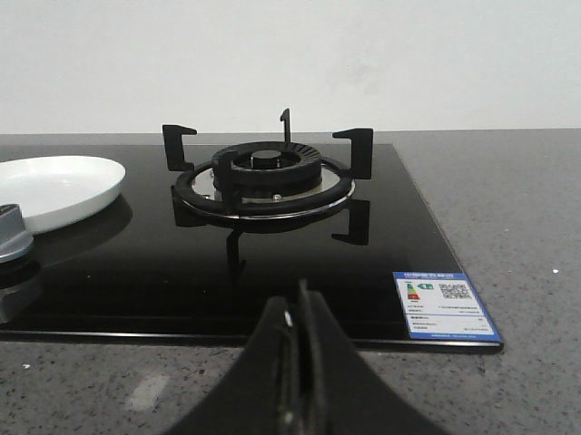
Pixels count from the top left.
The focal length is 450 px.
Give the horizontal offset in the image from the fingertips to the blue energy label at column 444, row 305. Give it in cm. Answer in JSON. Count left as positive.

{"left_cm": -8.6}

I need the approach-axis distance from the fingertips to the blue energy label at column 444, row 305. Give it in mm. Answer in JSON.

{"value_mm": 126}

